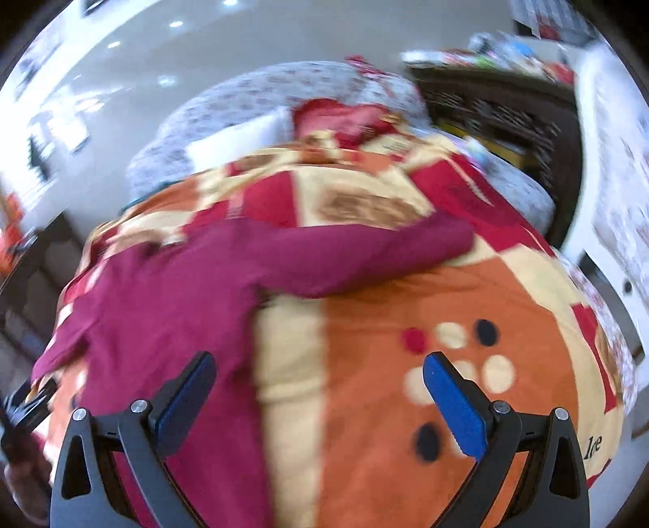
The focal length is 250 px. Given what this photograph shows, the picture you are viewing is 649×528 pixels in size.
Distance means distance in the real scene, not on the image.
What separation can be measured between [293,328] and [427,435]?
0.520 ft

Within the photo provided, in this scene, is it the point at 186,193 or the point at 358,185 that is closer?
the point at 358,185

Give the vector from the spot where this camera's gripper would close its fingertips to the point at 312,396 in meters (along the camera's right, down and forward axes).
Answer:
(-0.007, 0.065, 0.073)

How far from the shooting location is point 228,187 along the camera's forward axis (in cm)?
50.4

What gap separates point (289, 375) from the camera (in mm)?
215

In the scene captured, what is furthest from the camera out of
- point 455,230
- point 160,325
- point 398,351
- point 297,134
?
point 297,134

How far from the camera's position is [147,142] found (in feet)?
3.13

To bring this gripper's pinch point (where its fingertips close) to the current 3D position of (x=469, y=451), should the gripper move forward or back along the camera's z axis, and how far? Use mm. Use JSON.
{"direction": "back", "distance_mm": 70}

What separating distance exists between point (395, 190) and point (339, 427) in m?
0.39

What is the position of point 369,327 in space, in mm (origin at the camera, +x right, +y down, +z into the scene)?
(49, 46, 239)

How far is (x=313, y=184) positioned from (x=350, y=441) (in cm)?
40.4

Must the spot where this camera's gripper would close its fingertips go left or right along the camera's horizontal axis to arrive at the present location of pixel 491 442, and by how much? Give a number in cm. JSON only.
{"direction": "right", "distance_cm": 4.9}

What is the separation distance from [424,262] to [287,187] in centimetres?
28.2

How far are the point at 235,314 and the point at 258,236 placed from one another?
0.13 meters

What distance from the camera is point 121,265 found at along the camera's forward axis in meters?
0.36

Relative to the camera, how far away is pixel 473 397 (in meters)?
0.07

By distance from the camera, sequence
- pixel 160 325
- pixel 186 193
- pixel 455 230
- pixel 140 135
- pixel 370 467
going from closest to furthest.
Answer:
pixel 370 467 < pixel 160 325 < pixel 455 230 < pixel 186 193 < pixel 140 135

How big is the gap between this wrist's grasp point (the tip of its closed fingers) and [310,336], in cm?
10.7

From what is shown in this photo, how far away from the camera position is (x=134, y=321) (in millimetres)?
295

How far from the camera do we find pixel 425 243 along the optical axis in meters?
0.30

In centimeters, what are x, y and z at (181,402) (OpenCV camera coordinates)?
(-4.9, 4.4, 7.2)

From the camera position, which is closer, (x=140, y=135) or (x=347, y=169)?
(x=347, y=169)

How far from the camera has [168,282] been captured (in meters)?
0.32

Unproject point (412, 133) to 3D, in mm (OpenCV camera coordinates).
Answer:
(313, -495, 694)

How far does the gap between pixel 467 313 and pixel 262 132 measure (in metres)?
0.81

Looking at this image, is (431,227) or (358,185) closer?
(431,227)

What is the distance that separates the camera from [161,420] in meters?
0.06
